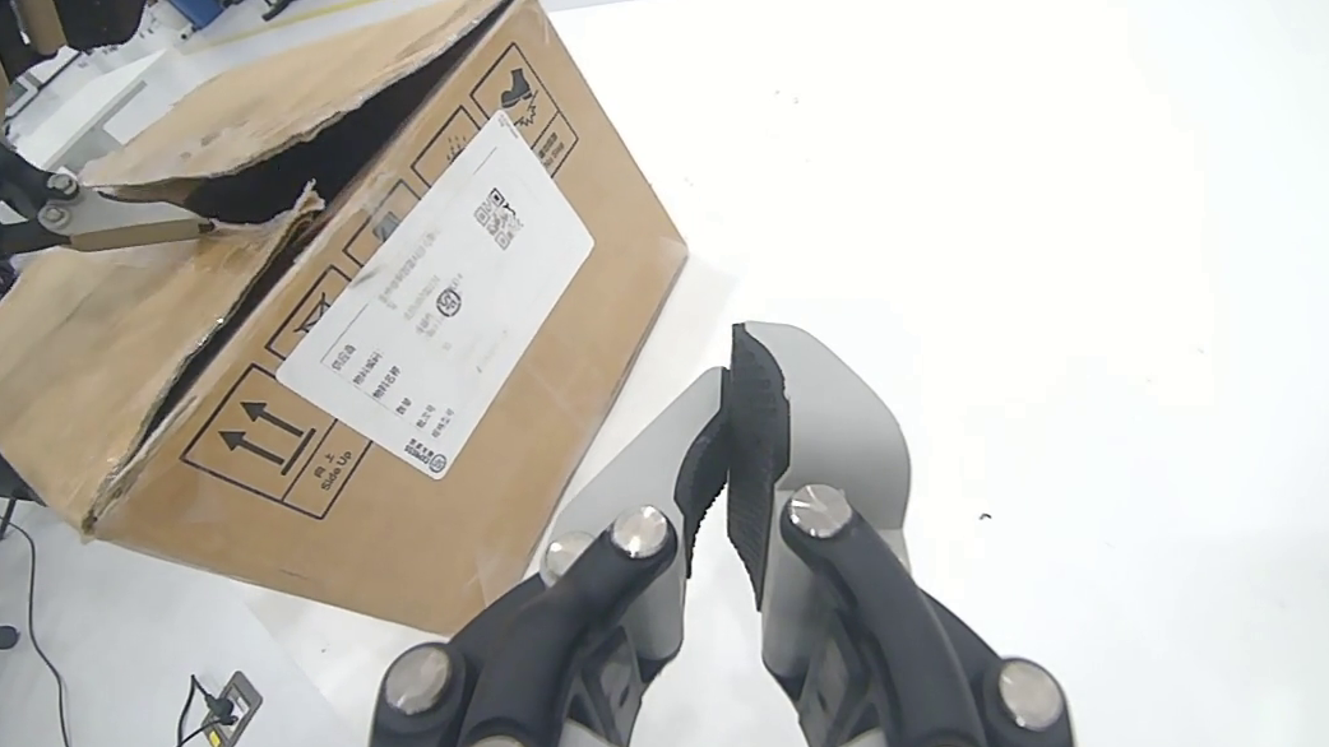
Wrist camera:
Q1. I'd like to know the width of the white label located at (411, 355). [mm] Digits only.
A1. 69

Q2. Please estimate how far the white label located at (411, 355) lies from the box located at (139, 383). [mm] Digits only.
A2. 76

Q3. How far away from the viewer does the box located at (139, 383) sit? [mm] Digits only.
A3. 175

Q4. How long is the white label located at (411, 355) in reality? [mm] Digits only.
A4. 125

Q5. how far away is the white label located at (411, 355) from the camera in this shot
[mm] Digits only.
A5. 221

